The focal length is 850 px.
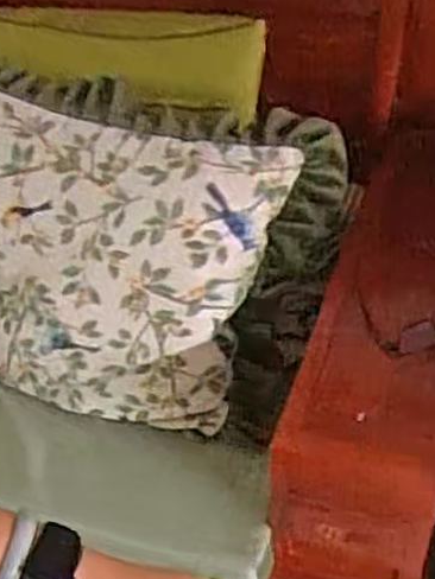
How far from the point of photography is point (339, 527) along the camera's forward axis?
0.95 meters

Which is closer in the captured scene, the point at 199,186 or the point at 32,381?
the point at 199,186

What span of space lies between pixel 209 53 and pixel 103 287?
0.37 m

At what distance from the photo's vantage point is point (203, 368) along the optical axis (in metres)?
1.07

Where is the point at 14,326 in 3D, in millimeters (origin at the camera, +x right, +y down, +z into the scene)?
(-266, 50, 1121)

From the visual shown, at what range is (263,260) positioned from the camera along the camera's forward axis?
1080 mm

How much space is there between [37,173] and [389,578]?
656 millimetres

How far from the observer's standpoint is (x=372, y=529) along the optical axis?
927mm

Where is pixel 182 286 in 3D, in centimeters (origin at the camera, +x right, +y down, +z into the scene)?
(-4.2, -0.3, 103.0)

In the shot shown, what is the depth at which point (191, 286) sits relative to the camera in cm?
102.9

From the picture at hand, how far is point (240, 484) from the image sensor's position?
1.08m

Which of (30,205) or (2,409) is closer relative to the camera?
(30,205)

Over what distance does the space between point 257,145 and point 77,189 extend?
22.3 cm

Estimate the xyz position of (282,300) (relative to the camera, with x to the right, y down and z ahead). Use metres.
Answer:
(0.085, 0.015, 1.113)

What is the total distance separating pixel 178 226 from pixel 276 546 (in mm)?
413

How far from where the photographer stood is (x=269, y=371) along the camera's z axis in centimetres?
112.2

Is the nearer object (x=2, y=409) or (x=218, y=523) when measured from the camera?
(x=218, y=523)

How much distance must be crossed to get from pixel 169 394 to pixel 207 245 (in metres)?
0.20

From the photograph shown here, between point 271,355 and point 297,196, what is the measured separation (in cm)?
21.3

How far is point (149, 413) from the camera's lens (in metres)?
1.08

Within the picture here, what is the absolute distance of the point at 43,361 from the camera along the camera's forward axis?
43.67 inches
